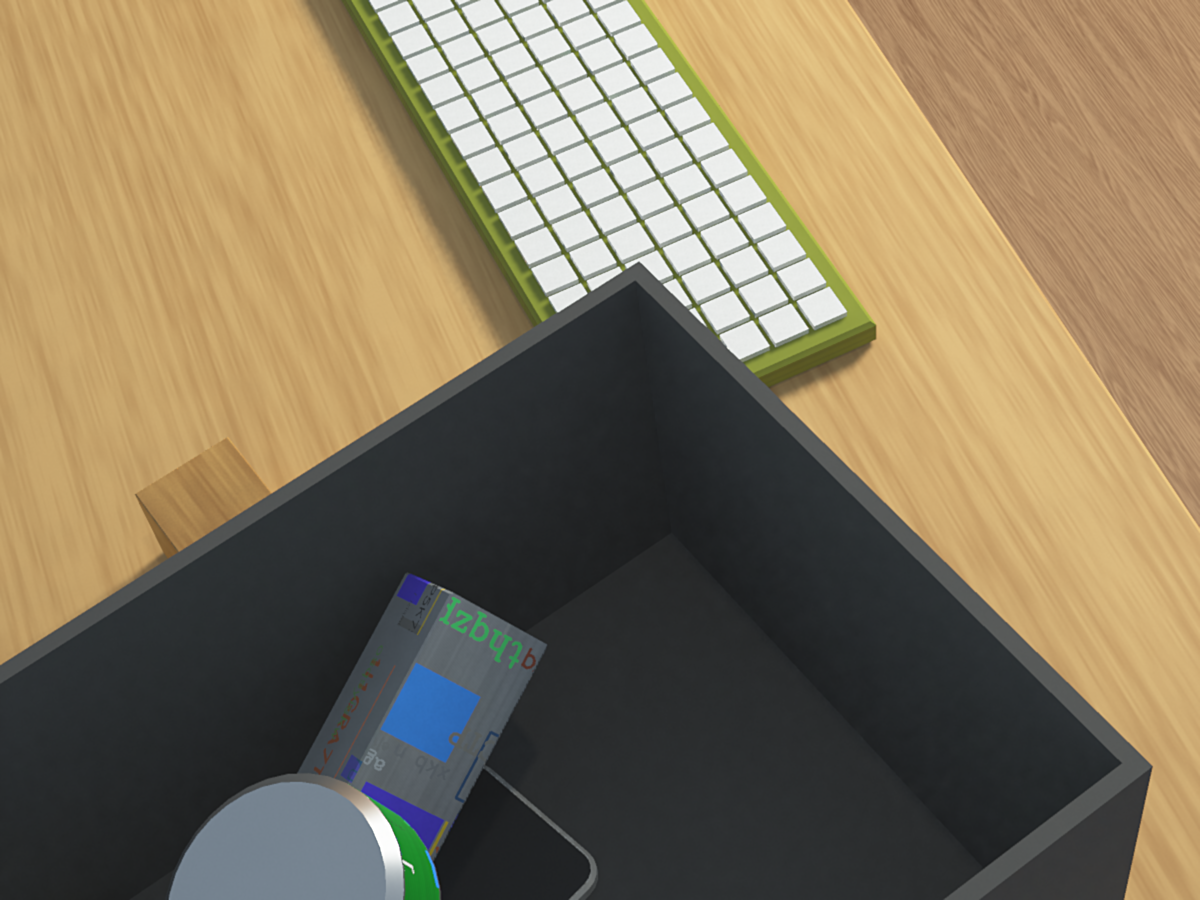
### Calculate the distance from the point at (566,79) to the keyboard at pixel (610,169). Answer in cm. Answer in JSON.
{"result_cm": 6.2}

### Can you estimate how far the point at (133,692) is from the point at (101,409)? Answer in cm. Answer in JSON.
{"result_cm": 26.1}

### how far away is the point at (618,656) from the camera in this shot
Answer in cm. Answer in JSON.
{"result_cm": 90.3}

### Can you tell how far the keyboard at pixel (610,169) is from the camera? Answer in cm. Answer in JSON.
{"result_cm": 103.9}

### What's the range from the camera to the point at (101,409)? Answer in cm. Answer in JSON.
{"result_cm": 100.8}

